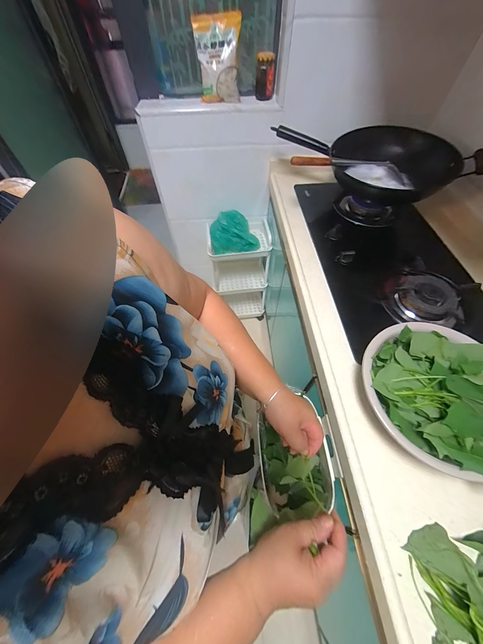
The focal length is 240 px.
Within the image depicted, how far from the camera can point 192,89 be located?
899mm

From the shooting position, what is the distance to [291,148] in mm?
934

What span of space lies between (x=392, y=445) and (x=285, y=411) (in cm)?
26.7

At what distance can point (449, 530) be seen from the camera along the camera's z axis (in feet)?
1.271

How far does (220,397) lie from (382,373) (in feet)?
1.075

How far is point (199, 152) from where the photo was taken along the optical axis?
1.073 meters

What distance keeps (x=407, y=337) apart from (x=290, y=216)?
1.885 feet

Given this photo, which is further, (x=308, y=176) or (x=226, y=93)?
(x=308, y=176)

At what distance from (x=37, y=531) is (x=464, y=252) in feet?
3.800

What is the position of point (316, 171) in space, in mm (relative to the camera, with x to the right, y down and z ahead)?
(305, -617, 986)

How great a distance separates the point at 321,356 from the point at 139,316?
17.42 inches

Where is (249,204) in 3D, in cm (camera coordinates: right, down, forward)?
(3.9, -57.3, 117.3)

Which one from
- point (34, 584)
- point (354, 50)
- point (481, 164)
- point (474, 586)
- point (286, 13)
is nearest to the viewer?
point (34, 584)

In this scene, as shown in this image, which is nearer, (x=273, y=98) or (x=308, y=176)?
(x=273, y=98)

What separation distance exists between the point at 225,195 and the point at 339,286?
2.322ft

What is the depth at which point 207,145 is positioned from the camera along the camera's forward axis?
105.1 cm

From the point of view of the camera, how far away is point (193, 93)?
0.904 metres

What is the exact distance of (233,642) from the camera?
0.773 feet

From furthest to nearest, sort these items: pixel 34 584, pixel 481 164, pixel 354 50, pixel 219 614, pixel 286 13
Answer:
pixel 354 50, pixel 286 13, pixel 481 164, pixel 219 614, pixel 34 584

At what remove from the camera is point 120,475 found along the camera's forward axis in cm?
18.2

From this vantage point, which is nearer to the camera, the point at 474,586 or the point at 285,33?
the point at 474,586

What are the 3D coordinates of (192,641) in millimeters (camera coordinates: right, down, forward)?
(-46, 303, 229)

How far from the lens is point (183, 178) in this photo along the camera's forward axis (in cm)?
120.2
